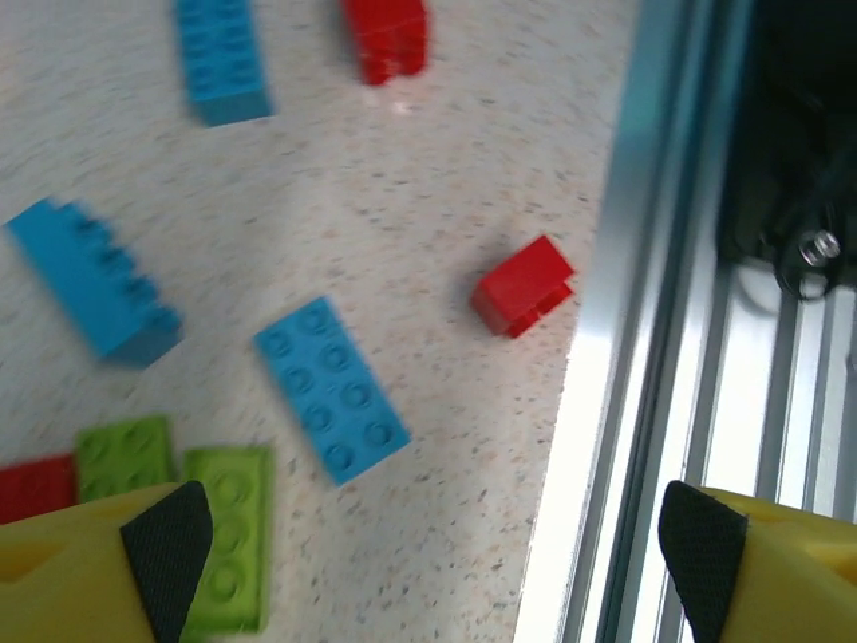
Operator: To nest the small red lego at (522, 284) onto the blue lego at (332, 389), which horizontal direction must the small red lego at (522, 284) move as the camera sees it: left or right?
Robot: left
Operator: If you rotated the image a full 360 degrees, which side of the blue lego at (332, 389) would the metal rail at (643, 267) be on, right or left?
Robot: right
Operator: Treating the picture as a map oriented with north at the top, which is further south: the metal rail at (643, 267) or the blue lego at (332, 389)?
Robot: the blue lego
